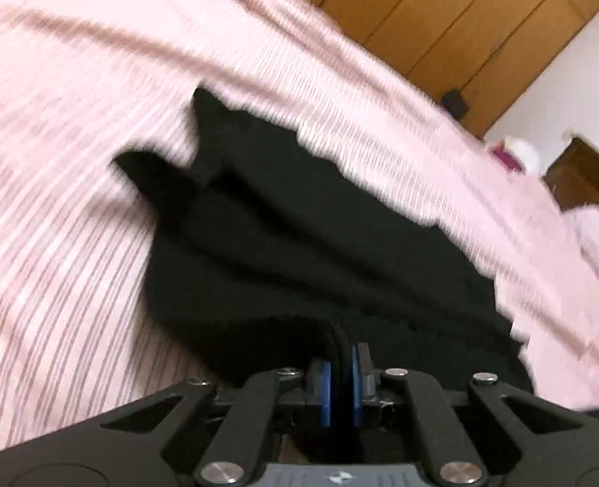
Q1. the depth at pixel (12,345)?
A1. 153 mm.

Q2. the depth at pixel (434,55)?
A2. 2728 mm.

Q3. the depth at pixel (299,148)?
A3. 464 mm.

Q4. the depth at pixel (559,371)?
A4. 514 mm.

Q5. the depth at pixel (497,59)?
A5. 2693 mm.

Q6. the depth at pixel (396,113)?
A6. 1045 mm.

